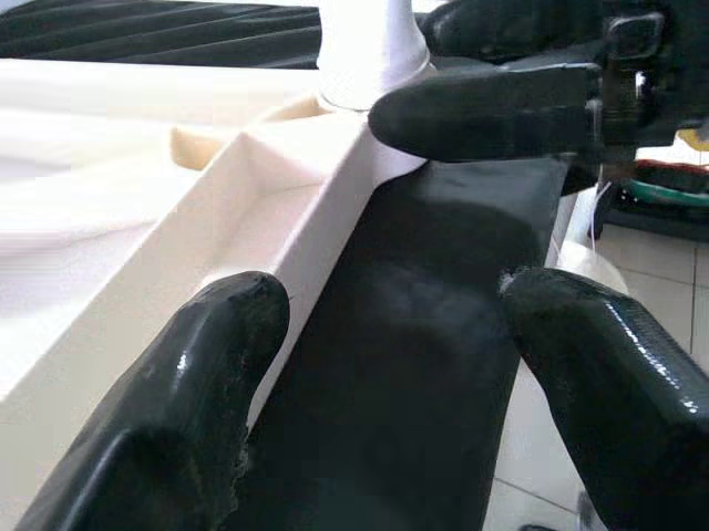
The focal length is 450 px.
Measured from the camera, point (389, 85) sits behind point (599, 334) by 10.9 cm.
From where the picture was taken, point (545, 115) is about 12.2 cm away.
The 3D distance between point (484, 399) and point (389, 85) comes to 12.4 cm.
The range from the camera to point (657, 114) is 12.8 cm.
